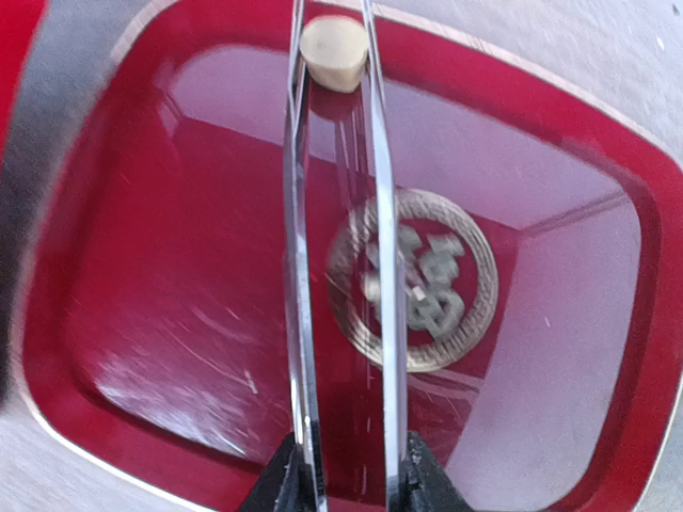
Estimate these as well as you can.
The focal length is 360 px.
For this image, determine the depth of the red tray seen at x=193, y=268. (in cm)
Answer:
About 10.8 cm
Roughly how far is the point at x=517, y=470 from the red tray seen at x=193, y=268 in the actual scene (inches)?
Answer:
About 5.3 in
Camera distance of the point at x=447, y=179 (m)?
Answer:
About 0.117 m
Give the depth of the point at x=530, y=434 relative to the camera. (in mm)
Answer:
About 108 mm
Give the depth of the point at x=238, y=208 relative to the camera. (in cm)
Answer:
About 11.1 cm
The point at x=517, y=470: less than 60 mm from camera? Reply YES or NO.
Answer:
NO
